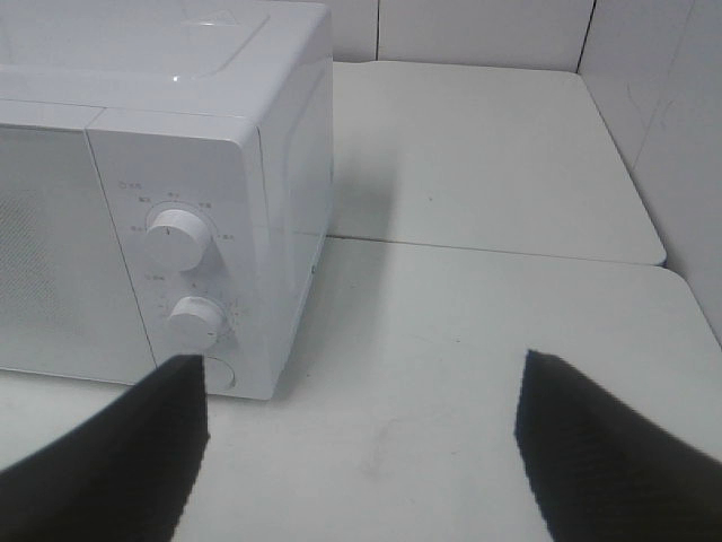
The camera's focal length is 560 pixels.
The round button at (x=178, y=237) less wide than 1.8 centimeters? Answer in JSON.

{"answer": false}

